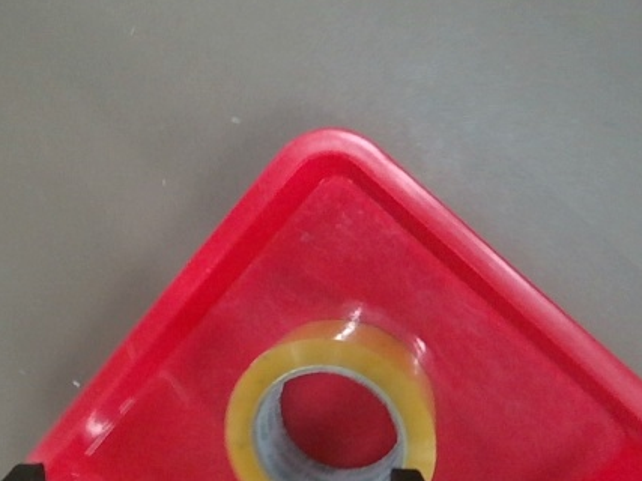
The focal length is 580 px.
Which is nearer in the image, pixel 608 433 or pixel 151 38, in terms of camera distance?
pixel 608 433

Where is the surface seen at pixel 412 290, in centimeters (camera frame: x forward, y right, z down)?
(33.6, 5.1, 2.9)

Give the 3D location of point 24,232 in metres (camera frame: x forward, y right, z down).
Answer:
(0.384, -0.205, -0.006)

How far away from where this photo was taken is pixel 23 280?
1.272 feet

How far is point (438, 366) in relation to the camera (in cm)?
33.8

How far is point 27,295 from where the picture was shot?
1.273 ft

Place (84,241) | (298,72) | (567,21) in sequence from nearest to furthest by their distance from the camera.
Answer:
(567,21), (298,72), (84,241)

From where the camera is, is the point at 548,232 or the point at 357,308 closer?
the point at 548,232

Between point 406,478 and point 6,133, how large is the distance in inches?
14.25

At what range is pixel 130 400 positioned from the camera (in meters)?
0.375

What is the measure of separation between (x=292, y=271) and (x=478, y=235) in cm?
10.7

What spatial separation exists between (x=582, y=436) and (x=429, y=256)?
0.127 meters

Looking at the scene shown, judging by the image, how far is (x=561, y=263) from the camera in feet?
1.055

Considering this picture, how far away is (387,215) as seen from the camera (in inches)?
13.16

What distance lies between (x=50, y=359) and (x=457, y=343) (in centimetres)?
27.3

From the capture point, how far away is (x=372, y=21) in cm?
33.0

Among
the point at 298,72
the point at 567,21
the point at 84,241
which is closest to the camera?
the point at 567,21

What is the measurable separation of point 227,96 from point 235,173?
4.6 centimetres

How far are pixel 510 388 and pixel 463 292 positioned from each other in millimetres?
59

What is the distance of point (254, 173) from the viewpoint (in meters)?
0.350

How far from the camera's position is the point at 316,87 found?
0.339 m

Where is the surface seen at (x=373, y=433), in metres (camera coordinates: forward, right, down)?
(0.350, 0.031, 0.117)
